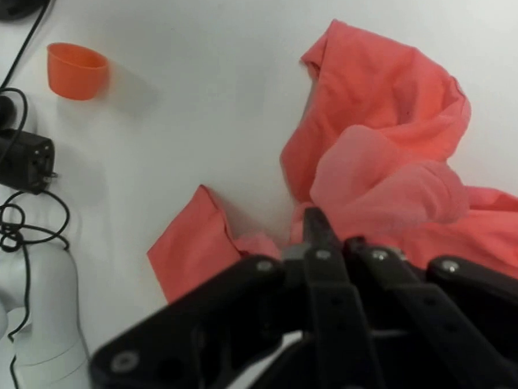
### need width of the orange cup at [77, 74]
Give it in m. No need to be exact. Number only.
0.06

### What depth would a depth sensor at the camera report for the orange cup at [77, 74]? Give it in m. No need to be exact. Number only.
0.42

